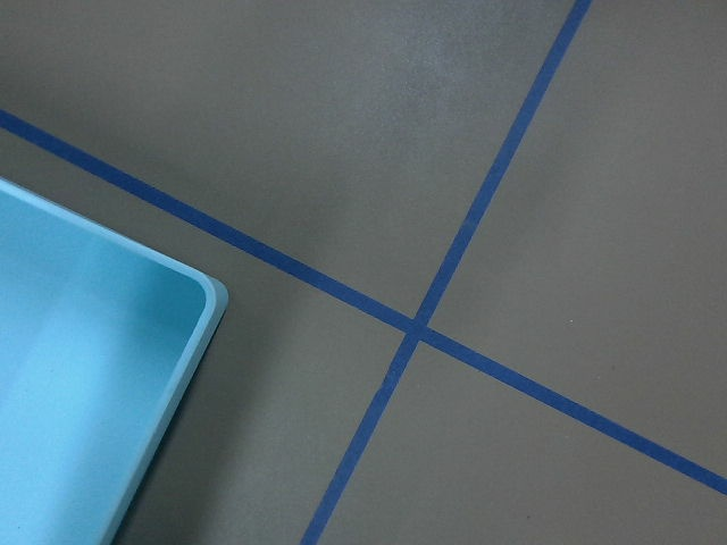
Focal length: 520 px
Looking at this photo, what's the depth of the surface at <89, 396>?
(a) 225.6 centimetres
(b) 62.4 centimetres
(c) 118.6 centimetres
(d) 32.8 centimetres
d
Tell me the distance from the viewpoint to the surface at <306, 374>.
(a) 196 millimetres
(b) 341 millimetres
b
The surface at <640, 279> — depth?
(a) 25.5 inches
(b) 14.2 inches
b
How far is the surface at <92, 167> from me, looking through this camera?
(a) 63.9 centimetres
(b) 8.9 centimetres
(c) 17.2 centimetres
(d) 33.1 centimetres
d
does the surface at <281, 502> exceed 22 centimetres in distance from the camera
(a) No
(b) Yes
b
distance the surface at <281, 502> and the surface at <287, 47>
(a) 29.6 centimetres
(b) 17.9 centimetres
a
